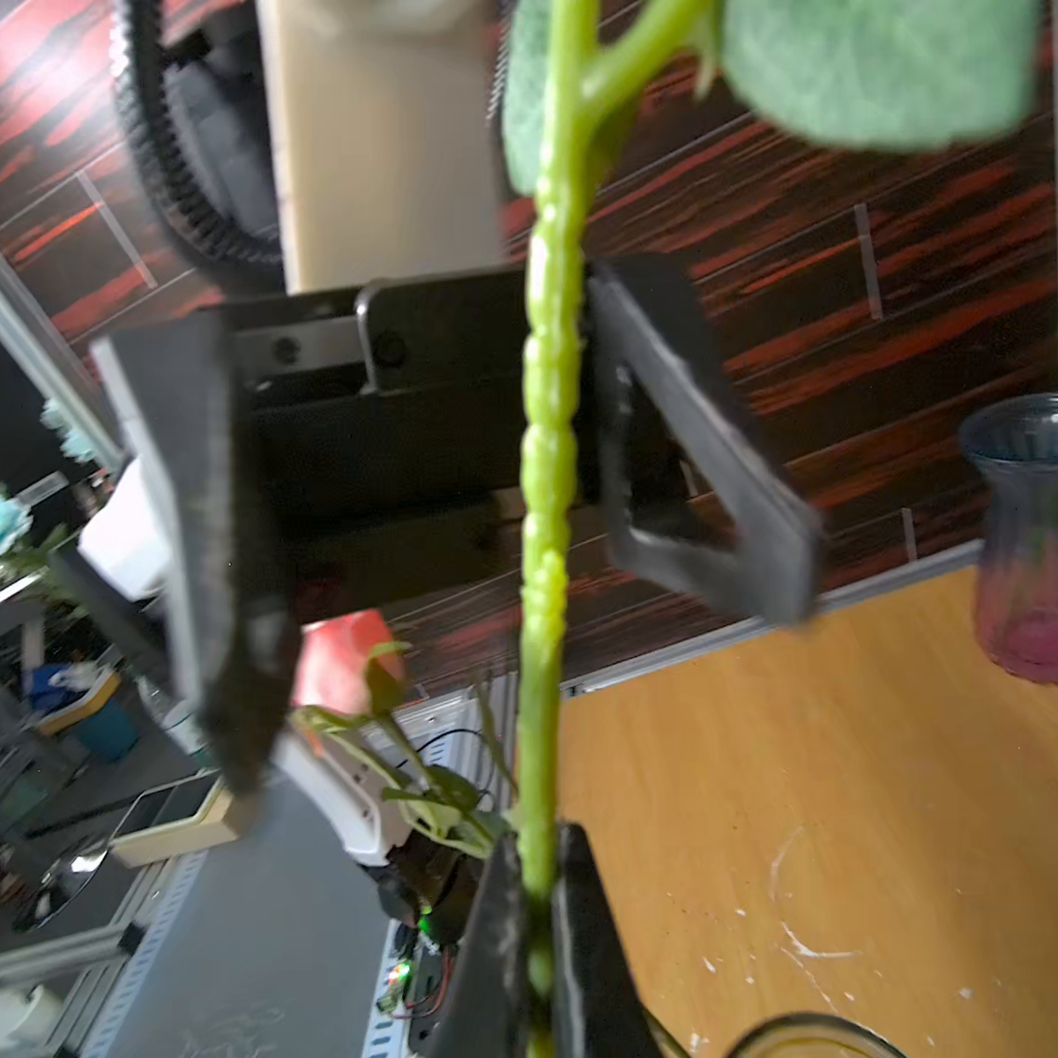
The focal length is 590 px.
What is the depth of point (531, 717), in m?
0.082
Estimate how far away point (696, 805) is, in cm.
58.0
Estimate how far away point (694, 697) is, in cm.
68.1
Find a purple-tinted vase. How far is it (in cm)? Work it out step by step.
Pixel: (1048, 592)
Endpoints: (1033, 395), (1055, 683)
Apparent size = √((1055 - 1033)² + (683 - 395)²) = 289 px
Real size ≈ 23.4 cm
Depth = focal length × real size / apparent size = 590 × 23.4 / 289 = 47.8 cm
